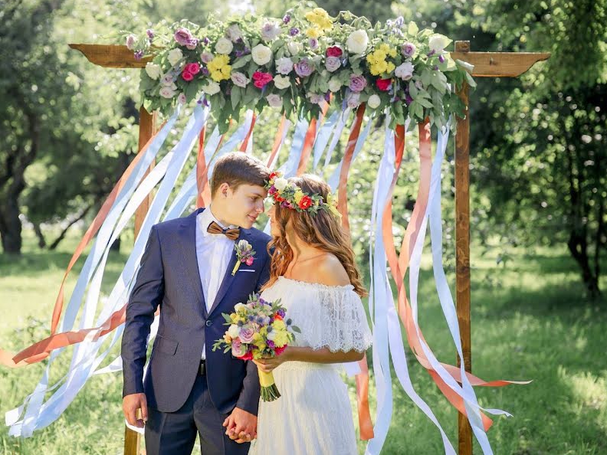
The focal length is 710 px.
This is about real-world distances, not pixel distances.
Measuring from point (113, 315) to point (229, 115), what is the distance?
1.27 metres

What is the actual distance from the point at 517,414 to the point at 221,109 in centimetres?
368

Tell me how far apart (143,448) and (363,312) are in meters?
2.29

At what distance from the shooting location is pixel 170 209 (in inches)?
162

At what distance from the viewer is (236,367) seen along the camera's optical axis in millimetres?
3097

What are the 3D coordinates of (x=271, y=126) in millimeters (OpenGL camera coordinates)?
(-330, 1044, -7296)

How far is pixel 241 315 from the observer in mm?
2750

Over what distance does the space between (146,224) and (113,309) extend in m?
0.51

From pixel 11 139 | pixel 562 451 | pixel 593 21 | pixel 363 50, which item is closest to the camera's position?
pixel 363 50

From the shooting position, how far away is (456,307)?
13.4 feet

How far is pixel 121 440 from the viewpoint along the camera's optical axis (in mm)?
5076

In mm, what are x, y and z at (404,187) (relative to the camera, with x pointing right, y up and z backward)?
(1094, 437, -7669)

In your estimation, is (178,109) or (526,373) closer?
(178,109)

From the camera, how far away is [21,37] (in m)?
16.6

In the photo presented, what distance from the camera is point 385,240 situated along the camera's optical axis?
396 centimetres

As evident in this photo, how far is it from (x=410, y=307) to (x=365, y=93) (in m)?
1.20

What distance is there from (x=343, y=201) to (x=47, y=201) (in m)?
23.5

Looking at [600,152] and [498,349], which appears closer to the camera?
[498,349]

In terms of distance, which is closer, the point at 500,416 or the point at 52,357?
the point at 52,357

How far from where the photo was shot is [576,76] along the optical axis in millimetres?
7424

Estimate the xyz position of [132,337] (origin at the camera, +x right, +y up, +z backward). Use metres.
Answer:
(-0.74, -0.47, -3.03)

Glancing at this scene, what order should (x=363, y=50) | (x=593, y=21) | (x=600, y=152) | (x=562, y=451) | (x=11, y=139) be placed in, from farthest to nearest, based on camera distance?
(x=11, y=139) → (x=600, y=152) → (x=593, y=21) → (x=562, y=451) → (x=363, y=50)

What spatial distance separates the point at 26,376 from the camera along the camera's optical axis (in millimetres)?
6401
